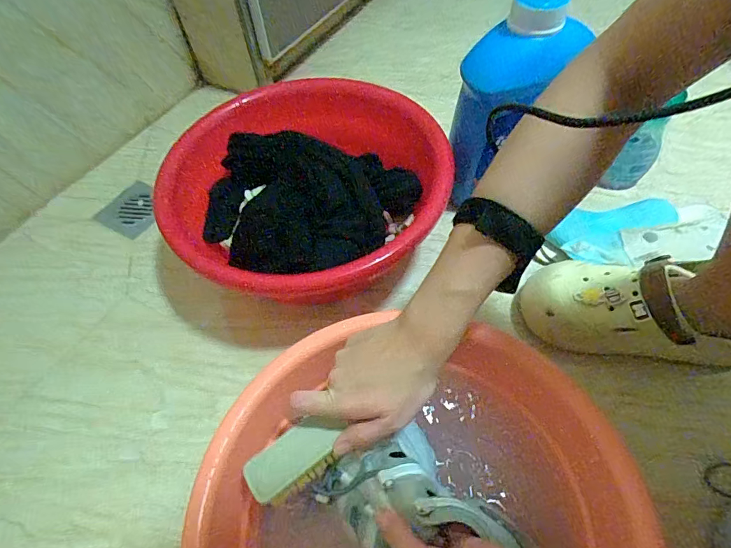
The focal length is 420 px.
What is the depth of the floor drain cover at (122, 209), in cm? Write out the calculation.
Opposite edges: (103, 226), (150, 186)
Actual span ≈ 10.1 cm
Span in the image = √((150 - 103)² + (226 - 186)²) = 62 px
Depth = focal length · actual span / span in the image = 420 · 10.1 / 62 = 68.4 cm
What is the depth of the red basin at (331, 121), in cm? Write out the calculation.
Opposite edges: (154, 185), (452, 185)
Actual span ≈ 41.0 cm
Span in the image = 452 - 154 = 298 px
Depth = focal length · actual span / span in the image = 420 · 41.0 / 298 = 57.8 cm
